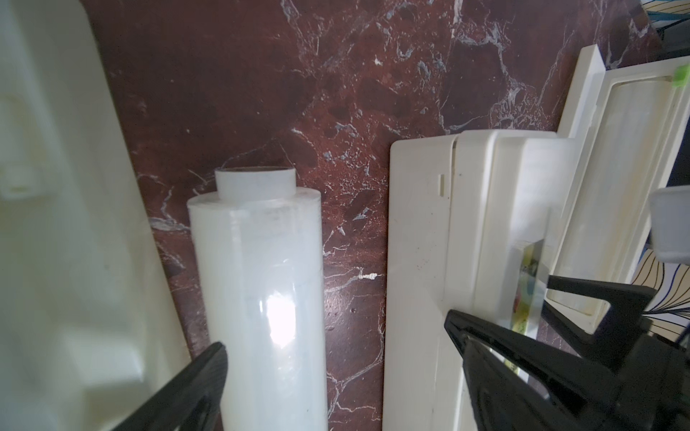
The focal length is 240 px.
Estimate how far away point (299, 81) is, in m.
0.160
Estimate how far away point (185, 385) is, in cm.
7.1
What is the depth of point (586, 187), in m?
0.358
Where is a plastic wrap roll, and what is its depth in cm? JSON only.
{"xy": [257, 222], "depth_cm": 10.8}
